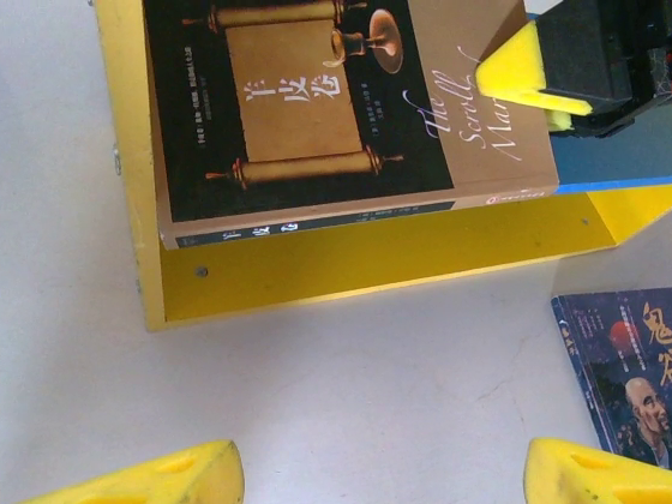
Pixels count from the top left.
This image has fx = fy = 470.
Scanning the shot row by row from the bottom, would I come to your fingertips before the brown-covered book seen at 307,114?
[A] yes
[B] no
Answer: A
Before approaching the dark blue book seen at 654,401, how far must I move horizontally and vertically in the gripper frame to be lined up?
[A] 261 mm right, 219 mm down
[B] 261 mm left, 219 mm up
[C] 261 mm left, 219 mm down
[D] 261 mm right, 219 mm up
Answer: A
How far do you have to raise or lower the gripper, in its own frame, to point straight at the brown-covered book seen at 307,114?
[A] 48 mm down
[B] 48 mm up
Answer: B
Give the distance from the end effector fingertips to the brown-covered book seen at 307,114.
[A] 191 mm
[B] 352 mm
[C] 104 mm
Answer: A
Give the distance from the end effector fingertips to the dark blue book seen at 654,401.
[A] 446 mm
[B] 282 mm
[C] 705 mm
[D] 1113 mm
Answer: A
